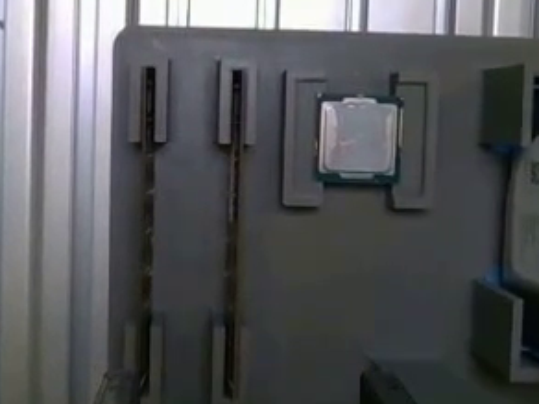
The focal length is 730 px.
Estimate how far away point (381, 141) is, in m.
0.303
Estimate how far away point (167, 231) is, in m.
0.313
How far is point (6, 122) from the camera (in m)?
0.317
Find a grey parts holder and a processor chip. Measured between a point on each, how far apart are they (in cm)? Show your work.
Grey parts holder: pixel (351, 275), depth ≈ 31.7 cm
Processor chip: pixel (359, 139), depth ≈ 30.3 cm
Gap in the image plane ≈ 5.9 cm
Depth gap = 31.7 − 30.3 = 1.4 cm
Straight-line distance = √(gap in the image plane² + depth gap²) = √(5.9² + 1.4²) = 6.1 cm
